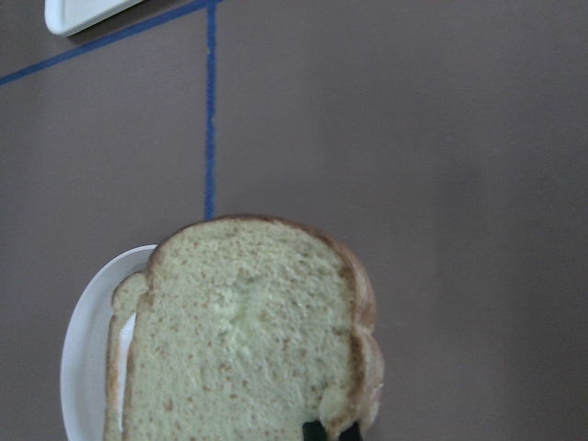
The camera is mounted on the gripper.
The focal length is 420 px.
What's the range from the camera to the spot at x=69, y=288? 15.8 inches
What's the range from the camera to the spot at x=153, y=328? 6.4 inches
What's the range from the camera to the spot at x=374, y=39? 11.3 inches
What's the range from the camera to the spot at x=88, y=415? 13.6 inches
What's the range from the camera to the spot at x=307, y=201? 11.6 inches
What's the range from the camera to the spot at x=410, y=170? 10.5 inches
